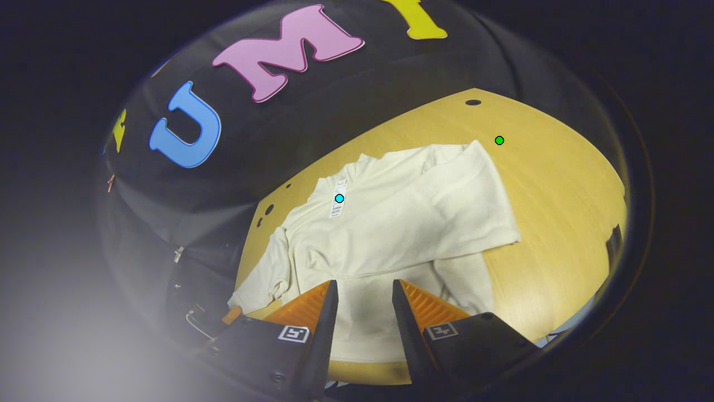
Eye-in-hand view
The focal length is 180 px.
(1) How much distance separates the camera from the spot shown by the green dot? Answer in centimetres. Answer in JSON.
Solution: {"result_cm": 27.6}
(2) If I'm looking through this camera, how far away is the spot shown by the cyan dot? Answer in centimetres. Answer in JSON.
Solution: {"result_cm": 44.1}
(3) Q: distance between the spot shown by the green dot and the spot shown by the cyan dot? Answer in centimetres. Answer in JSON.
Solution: {"result_cm": 42.1}
